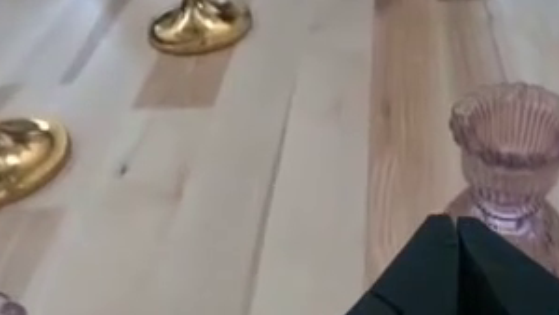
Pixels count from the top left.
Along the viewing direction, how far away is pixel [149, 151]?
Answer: 32.5 cm
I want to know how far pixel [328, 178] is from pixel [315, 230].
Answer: 3.2 cm
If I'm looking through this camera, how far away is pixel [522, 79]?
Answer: 32.5 cm
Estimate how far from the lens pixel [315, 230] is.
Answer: 26.9 cm
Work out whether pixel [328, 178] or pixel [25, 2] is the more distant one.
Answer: Pixel [25, 2]
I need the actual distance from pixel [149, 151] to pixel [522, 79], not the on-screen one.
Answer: 20.4 cm
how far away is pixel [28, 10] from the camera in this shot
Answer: 46.4 cm
